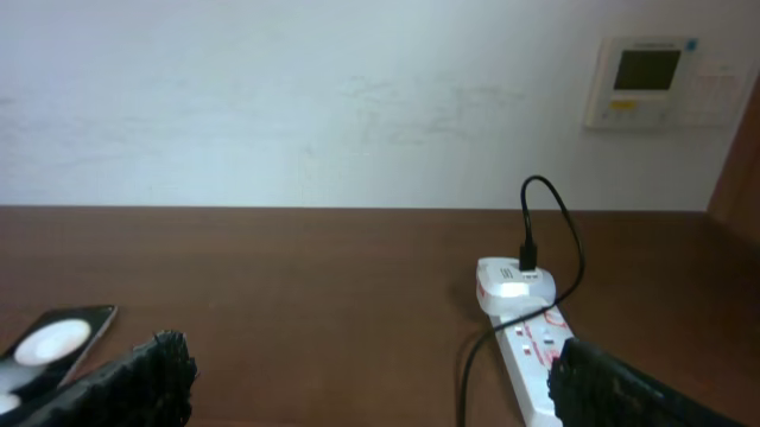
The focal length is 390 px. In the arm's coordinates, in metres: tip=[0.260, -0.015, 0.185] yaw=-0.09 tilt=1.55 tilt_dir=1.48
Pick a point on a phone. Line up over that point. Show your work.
Phone: pixel (40, 361)
Spot straight below the gripper: below the image
Offset right in the image ~ -0.296 m
Offset up in the image ~ 0.173 m
Image right, in the arm's axes = (cos(yaw), sin(yaw)) = (cos(-0.09), sin(-0.09)) = (0.996, -0.090)
Image up, in the arm's axes = (-sin(yaw), cos(yaw)) = (0.090, 0.996)
Move = offset right * image right + offset up * image up = -0.296 * (0.996, -0.090) + 0.173 * (0.090, 0.996) = (-0.279, 0.199) m
New position = tip + move = (0.260, -0.015) + (-0.279, 0.199) = (-0.019, 0.184) m
Length of the move = sqrt((-0.279)**2 + 0.199**2) = 0.343 m
Lined up already (within 0.02 m)? 0.343 >= 0.02, so no
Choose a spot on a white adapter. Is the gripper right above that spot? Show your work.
White adapter: pixel (515, 291)
Spot straight below the gripper: below the image
Offset right in the image ~ 0.126 m
Offset up in the image ~ 0.217 m
Image right, in the arm's axes = (cos(yaw), sin(yaw)) = (cos(-0.09), sin(-0.09)) = (0.996, -0.090)
Image up, in the arm's axes = (-sin(yaw), cos(yaw)) = (0.090, 0.996)
Move = offset right * image right + offset up * image up = 0.126 * (0.996, -0.090) + 0.217 * (0.090, 0.996) = (0.145, 0.205) m
New position = tip + move = (0.260, -0.015) + (0.145, 0.205) = (0.405, 0.190) m
Length of the move = sqrt(0.145**2 + 0.205**2) = 0.251 m
Lined up (within 0.02 m)? 0.251 >= 0.02, so no
